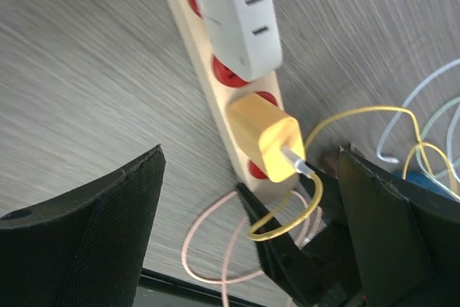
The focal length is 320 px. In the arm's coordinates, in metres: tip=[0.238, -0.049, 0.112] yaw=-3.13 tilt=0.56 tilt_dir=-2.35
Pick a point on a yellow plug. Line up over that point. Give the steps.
Yellow plug: pixel (264, 139)
Where the gripper would land: (208, 94)
Offset right in the picture ~ 0.016 m
Offset up in the picture ~ -0.009 m
Picture right, in the arm's axes = (cos(yaw), sin(yaw)) = (cos(-3.13), sin(-3.13)) = (-1.000, -0.012)
Picture up, in the arm's axes = (-sin(yaw), cos(yaw)) = (0.012, -1.000)
Move = offset right * picture right + offset up * picture up = 0.016 * (-1.000, -0.012) + (-0.009) * (0.012, -1.000) = (-0.016, 0.009) m
New position = tip + move = (0.238, -0.049) + (-0.016, 0.009) = (0.222, -0.040) m
Distance to move = sqrt((-0.016)**2 + 0.009**2) = 0.018 m
Lined up already (within 0.02 m)? 0.018 < 0.02, so yes
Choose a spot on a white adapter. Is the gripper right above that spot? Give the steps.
White adapter: pixel (236, 0)
Where the gripper would land: (208, 94)
Offset right in the picture ~ -0.003 m
Offset up in the picture ~ 0.067 m
Picture right, in the arm's axes = (cos(yaw), sin(yaw)) = (cos(-3.13), sin(-3.13)) = (-1.000, -0.012)
Picture up, in the arm's axes = (-sin(yaw), cos(yaw)) = (0.012, -1.000)
Move = offset right * picture right + offset up * picture up = -0.003 * (-1.000, -0.012) + 0.067 * (0.012, -1.000) = (0.004, -0.067) m
New position = tip + move = (0.238, -0.049) + (0.004, -0.067) = (0.242, -0.116) m
Distance to move = sqrt(0.004**2 + (-0.067)**2) = 0.067 m
Lined up (within 0.02 m)? 0.067 >= 0.02, so no
